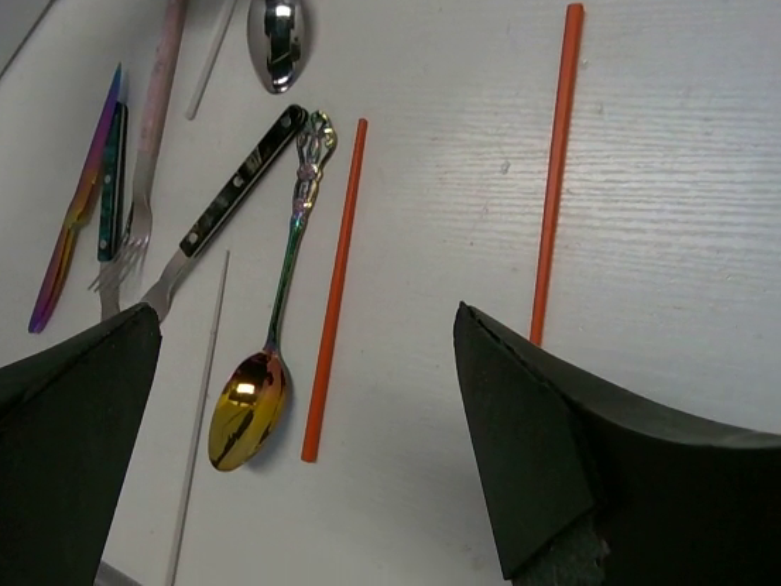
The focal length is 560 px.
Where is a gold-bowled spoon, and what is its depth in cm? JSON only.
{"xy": [252, 401], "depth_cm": 29.5}
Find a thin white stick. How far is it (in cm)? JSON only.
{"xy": [230, 3], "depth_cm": 35.7}
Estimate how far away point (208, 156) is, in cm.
35.7
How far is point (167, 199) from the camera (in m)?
0.372
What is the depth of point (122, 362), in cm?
12.2
